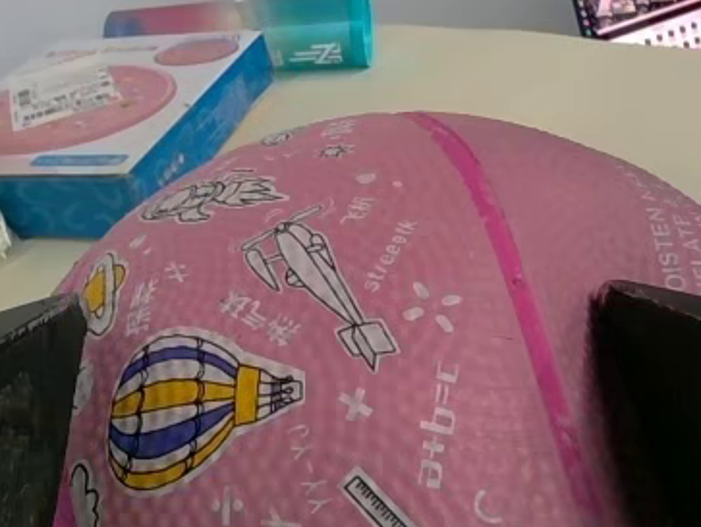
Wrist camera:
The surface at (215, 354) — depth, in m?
roughly 0.091 m
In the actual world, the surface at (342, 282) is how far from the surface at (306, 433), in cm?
roughly 1.9 cm
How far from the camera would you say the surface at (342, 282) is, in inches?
roughly 3.7 in
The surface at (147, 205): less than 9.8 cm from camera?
no
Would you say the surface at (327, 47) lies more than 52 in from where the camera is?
no
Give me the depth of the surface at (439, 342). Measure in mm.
roughly 87 mm
